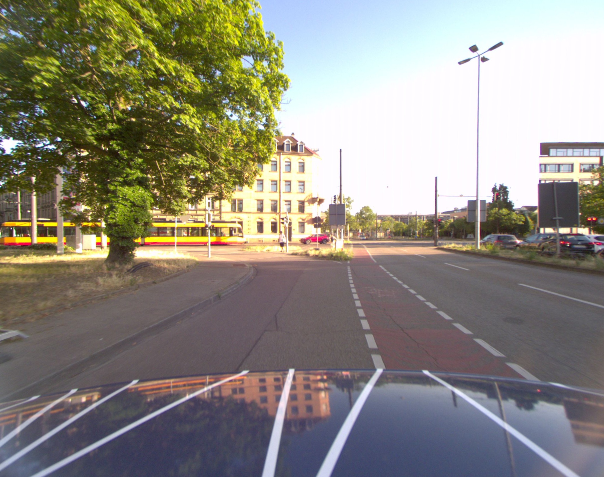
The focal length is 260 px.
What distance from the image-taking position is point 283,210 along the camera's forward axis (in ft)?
144

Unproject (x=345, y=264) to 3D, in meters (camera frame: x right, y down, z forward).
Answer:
(2.35, 1.46, 14.48)

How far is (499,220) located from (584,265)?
72.0 meters

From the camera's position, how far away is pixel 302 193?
45.5 meters

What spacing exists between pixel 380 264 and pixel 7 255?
2174cm

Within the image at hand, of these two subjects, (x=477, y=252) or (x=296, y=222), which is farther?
(x=296, y=222)

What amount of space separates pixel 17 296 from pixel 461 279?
12.5 meters

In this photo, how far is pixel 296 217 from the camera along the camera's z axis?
45153mm

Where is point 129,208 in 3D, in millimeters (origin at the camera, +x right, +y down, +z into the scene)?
(-5718, -1006, 8379)

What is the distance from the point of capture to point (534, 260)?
40.0 ft

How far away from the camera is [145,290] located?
6.92m

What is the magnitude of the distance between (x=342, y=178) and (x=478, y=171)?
12023 millimetres

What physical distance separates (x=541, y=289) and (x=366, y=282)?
4.81 m

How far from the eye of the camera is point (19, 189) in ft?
37.2

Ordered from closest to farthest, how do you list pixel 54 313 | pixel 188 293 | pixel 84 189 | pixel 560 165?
pixel 54 313, pixel 188 293, pixel 84 189, pixel 560 165

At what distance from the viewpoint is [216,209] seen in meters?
41.3

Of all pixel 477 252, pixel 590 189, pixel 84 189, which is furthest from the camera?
pixel 590 189

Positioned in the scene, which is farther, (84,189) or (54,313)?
(84,189)

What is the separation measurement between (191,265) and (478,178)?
66.2 ft

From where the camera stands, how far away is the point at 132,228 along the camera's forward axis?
8513mm

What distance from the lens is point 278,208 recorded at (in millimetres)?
43776

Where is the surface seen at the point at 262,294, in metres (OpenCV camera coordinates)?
(-1.18, 1.64, 7.58)
